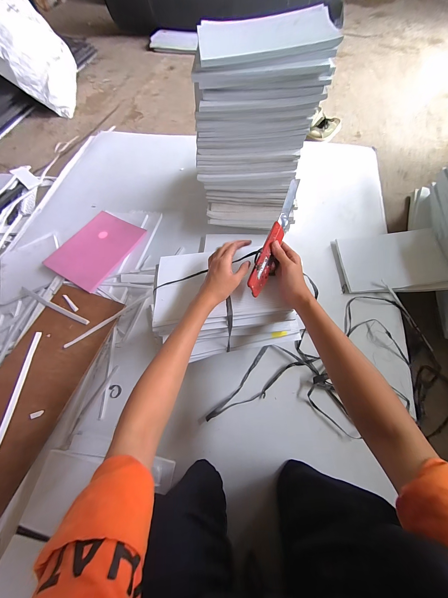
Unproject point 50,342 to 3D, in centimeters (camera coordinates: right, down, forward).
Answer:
(-47.5, 11.9, 61.5)

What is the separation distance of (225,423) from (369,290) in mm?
545

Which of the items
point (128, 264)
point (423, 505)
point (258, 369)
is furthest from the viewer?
point (128, 264)

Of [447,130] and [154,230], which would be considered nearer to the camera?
[154,230]

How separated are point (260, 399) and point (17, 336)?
718 mm

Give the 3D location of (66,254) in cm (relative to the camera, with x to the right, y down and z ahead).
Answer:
(-51.1, -14.4, 72.9)

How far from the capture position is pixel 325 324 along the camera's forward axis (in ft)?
1.137

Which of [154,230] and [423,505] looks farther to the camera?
[154,230]

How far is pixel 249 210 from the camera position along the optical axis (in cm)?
71.1

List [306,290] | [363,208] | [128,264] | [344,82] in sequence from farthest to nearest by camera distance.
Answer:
[344,82]
[363,208]
[128,264]
[306,290]

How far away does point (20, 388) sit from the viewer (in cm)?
56.2

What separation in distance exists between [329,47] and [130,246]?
67.7 cm

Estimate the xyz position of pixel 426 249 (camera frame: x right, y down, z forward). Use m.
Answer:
(0.603, -0.146, 0.670)

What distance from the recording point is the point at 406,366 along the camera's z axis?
573mm

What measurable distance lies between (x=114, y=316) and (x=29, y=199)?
89.6 centimetres

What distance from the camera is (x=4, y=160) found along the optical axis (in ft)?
4.109

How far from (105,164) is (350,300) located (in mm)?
1205

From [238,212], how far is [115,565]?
2.406 ft

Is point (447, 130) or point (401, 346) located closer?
point (401, 346)

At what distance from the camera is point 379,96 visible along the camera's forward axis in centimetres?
130.0

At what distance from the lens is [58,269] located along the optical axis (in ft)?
2.273

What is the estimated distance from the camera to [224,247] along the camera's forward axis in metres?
0.418

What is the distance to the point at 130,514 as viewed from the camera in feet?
0.651
